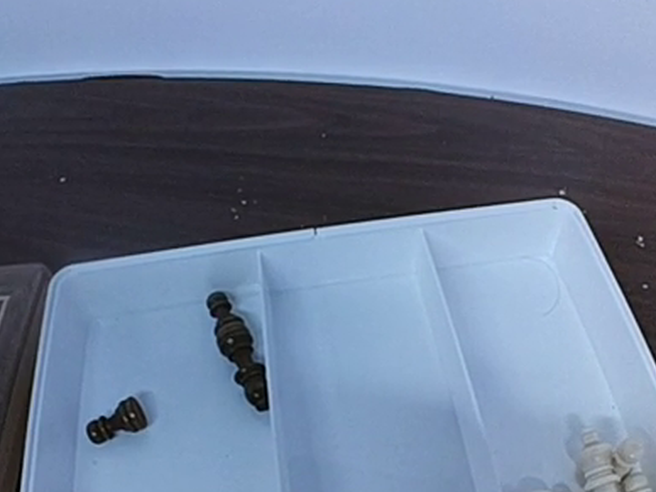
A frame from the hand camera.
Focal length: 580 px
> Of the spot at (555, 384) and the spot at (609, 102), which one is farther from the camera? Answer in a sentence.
I'd go with the spot at (609, 102).
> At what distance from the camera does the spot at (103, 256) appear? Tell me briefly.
32.9 centimetres from the camera.
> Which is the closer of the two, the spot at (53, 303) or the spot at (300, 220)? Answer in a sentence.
It's the spot at (53, 303).
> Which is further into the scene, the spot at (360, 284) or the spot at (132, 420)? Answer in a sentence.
The spot at (360, 284) lies farther out.
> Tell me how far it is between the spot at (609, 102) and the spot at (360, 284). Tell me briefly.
Roughly 28.6 centimetres in a straight line.
